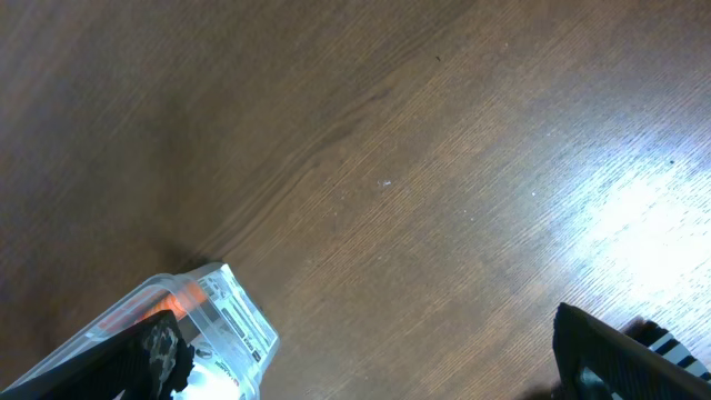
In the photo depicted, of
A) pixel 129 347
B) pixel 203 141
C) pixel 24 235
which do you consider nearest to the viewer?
pixel 129 347

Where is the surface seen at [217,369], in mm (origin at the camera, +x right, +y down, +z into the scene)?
(-104, 131, 276)

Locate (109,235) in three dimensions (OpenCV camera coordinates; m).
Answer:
(-0.266, 0.040, 0.391)

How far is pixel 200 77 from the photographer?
0.364 m

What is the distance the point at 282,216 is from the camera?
14.32 inches

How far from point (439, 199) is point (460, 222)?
0.098ft

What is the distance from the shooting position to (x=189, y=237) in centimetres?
37.9

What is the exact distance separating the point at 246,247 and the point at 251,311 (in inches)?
2.55

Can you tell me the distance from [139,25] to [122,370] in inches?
15.90

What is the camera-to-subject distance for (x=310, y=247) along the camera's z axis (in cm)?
36.3

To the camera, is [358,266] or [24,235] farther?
[24,235]

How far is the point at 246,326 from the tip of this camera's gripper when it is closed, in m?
0.258

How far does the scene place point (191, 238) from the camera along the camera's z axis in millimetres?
379

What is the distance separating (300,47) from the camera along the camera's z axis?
1.143 feet

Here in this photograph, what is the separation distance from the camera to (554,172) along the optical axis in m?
0.328

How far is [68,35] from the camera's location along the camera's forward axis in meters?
0.379

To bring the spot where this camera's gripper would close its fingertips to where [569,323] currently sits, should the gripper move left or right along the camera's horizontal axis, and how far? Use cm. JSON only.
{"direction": "right", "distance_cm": 4.9}

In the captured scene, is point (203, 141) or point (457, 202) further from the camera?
point (203, 141)

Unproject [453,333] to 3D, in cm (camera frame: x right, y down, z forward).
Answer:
(9.9, 13.2, 35.1)

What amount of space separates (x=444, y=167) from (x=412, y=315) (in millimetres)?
148

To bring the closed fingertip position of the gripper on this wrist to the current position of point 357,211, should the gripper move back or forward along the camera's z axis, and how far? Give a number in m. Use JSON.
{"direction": "forward", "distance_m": 0.259}

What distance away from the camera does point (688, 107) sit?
30.9 cm

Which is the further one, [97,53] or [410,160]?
[97,53]

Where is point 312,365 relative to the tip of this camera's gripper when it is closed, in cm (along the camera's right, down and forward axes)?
(-4.1, 13.8, 27.8)

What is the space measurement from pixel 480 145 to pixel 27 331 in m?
0.543

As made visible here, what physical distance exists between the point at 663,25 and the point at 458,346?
0.339 metres

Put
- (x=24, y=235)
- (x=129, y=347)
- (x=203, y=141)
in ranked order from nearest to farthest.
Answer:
1. (x=129, y=347)
2. (x=203, y=141)
3. (x=24, y=235)
